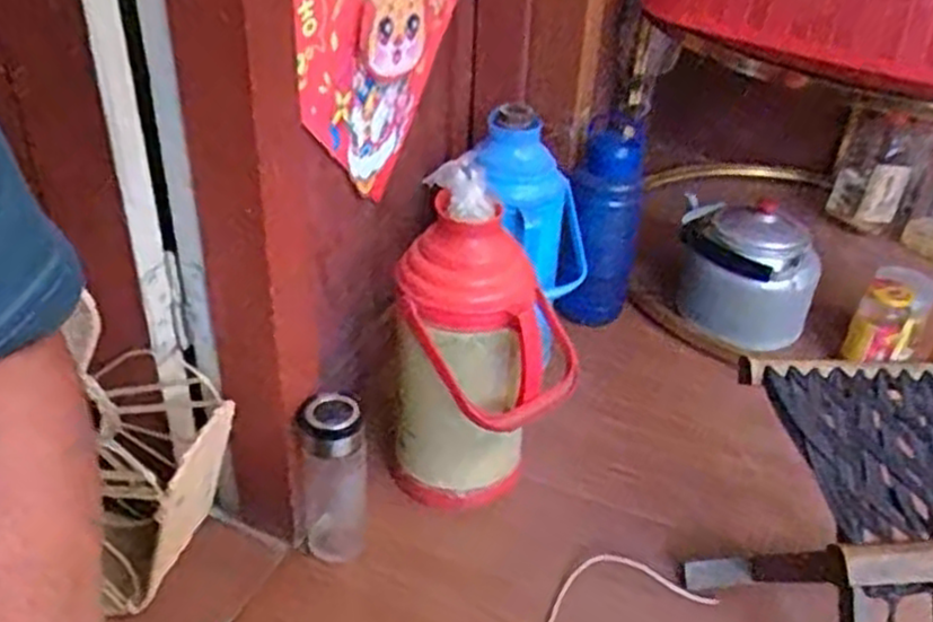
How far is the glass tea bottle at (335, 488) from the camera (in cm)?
87.9
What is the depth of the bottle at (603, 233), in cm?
128.7
